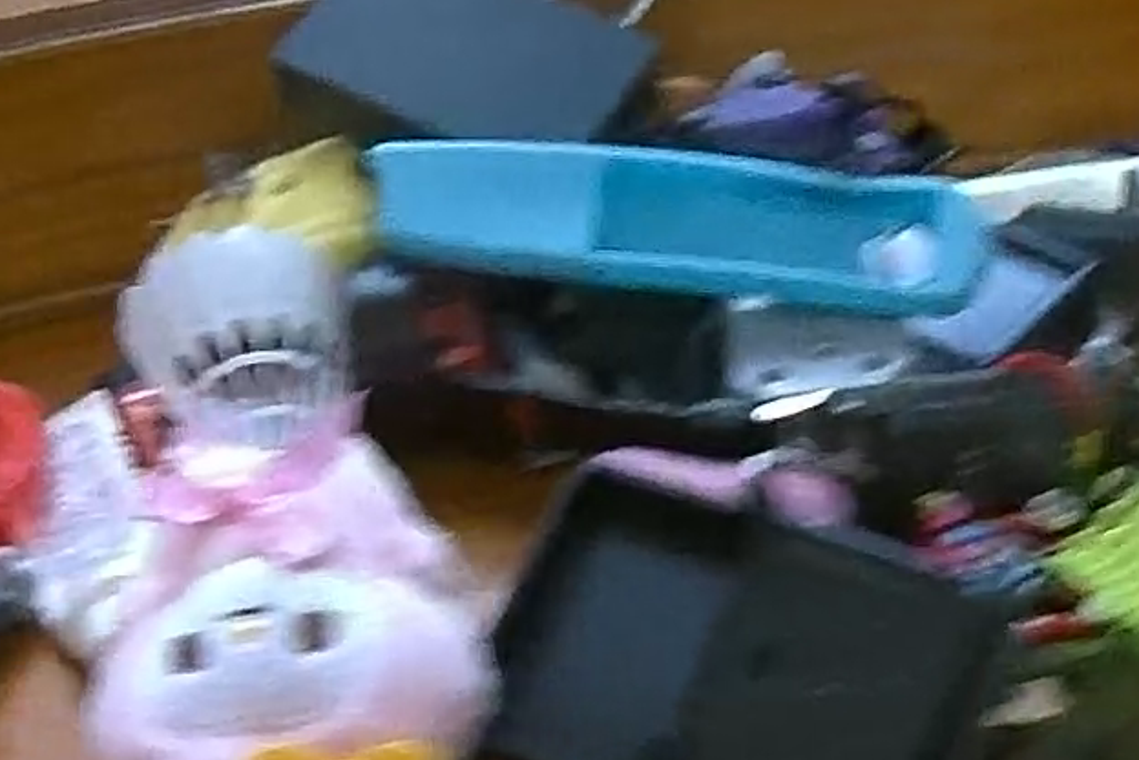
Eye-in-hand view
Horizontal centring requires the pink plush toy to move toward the right.
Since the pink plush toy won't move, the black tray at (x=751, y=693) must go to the left in the image to meet it.
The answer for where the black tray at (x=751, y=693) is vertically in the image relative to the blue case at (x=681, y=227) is down.
